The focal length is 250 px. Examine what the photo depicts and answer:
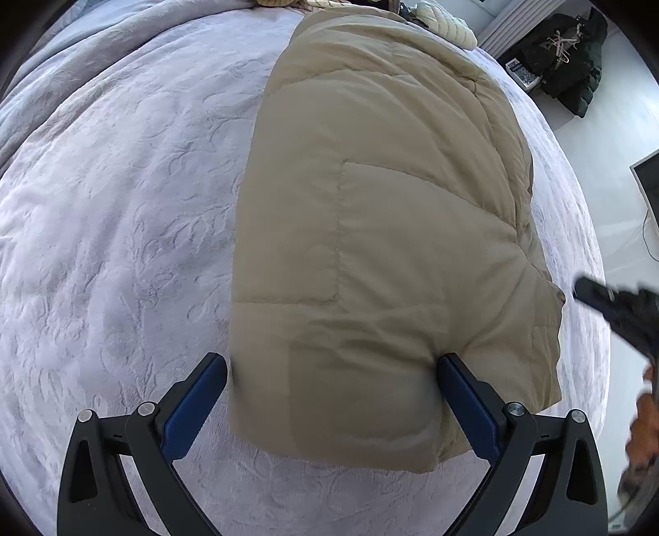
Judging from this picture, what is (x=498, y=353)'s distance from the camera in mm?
118

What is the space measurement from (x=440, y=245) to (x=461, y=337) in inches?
1.83

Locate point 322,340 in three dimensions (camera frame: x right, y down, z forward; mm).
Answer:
(-3, 22, 94)

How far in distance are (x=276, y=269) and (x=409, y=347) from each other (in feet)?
0.206

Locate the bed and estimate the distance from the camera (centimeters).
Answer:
[123, 205], 16.8 centimeters

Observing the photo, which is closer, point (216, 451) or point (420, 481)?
point (216, 451)

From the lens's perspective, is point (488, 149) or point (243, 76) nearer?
point (488, 149)

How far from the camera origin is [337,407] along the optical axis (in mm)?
93

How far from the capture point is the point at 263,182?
0.110 metres

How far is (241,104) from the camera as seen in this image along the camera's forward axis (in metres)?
0.224

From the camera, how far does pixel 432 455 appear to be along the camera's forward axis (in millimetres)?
100

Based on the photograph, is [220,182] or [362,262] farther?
[220,182]

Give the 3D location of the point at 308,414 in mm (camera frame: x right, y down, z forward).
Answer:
(-9, 53, 93)

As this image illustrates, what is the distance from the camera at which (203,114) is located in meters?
0.211

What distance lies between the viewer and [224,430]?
149mm

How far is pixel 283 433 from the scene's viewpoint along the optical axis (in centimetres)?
9.5

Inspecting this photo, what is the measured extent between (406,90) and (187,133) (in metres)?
0.218

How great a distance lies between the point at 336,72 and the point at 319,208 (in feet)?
0.302
